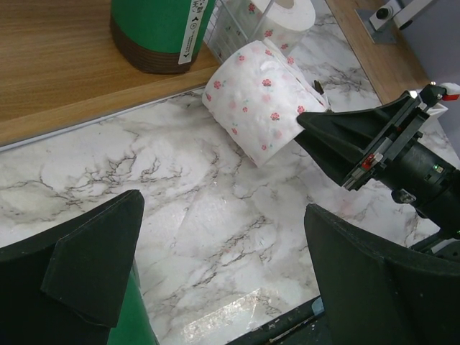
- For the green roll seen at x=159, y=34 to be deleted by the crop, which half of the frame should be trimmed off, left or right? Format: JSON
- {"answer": "left"}
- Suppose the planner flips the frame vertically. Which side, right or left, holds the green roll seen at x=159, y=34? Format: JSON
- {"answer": "left"}
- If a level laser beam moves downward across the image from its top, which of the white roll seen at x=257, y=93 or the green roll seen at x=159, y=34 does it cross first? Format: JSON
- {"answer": "the green roll"}
